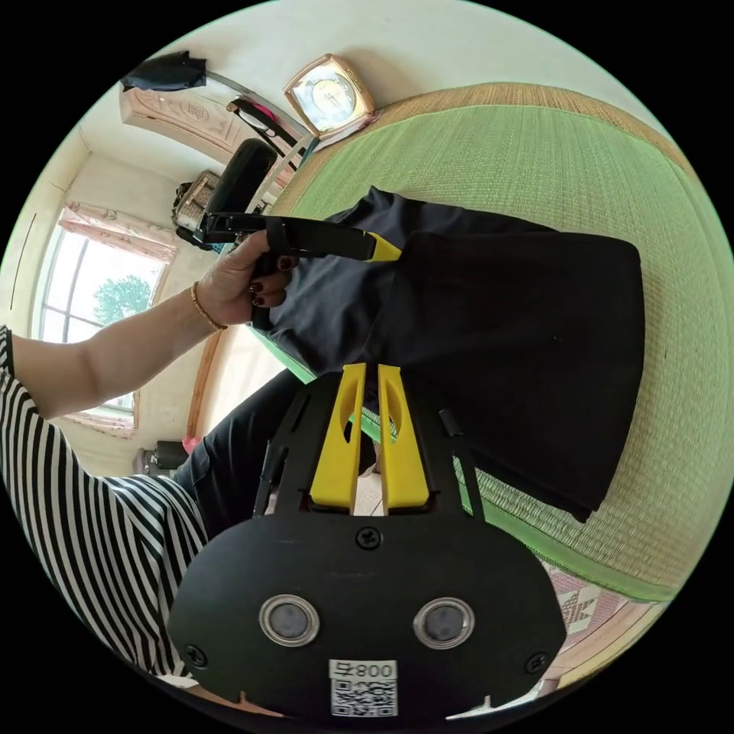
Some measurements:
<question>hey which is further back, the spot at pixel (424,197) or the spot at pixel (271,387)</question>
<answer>spot at pixel (271,387)</answer>
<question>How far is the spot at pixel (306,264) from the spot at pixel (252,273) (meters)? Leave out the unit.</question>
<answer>0.165</answer>
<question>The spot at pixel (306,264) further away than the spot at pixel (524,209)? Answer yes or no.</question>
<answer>yes</answer>
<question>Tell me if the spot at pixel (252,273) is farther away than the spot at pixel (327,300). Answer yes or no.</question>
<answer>no</answer>
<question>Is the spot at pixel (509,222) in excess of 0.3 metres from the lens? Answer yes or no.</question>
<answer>no</answer>
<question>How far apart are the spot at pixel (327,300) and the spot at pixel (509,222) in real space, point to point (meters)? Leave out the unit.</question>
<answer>0.225</answer>
